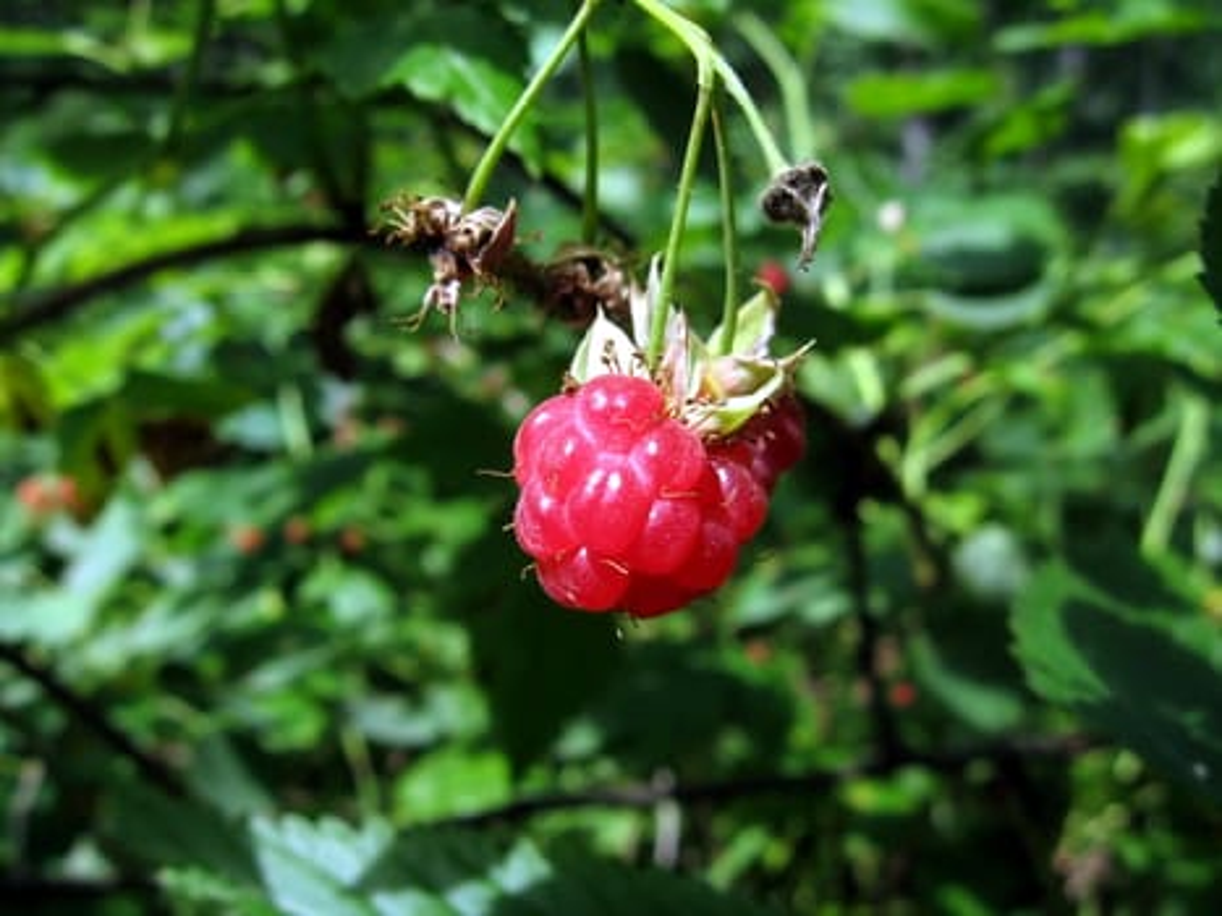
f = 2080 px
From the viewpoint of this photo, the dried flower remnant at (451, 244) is 14.8 cm away.
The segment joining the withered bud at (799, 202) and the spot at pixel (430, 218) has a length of 2.8 cm.
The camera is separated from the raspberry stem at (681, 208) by 13.6 cm.
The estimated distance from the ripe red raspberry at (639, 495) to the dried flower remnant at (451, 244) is 2.5 cm.
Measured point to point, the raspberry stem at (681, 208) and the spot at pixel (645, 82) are 8.8 cm apart.
